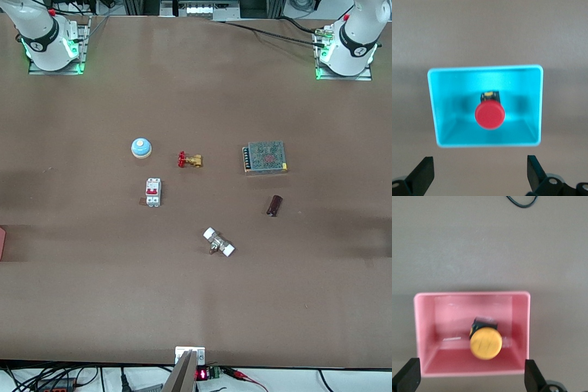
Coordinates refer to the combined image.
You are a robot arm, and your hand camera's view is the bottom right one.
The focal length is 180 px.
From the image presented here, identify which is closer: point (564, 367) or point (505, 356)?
point (505, 356)

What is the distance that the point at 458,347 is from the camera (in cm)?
29.6

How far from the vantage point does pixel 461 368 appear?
242 mm

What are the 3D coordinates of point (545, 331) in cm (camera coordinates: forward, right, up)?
(30.7, 9.6, -6.5)

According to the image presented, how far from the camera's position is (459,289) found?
11.34 inches

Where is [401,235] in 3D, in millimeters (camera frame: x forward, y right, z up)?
(274, -137, 91)

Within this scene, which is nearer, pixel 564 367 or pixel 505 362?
pixel 505 362

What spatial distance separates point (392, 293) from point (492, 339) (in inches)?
7.12

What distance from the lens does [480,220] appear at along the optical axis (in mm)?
283

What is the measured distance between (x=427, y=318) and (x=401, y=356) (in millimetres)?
99

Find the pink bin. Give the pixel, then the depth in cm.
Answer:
(425,326), 24.1 cm

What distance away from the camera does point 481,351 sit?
216 mm

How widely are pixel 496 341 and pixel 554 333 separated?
13.9 centimetres

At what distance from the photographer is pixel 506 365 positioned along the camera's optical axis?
253 millimetres

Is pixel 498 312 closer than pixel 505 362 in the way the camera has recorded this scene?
No

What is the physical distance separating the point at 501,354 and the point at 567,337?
12.3 cm

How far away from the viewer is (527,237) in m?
0.291

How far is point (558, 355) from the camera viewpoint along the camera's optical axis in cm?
31.3
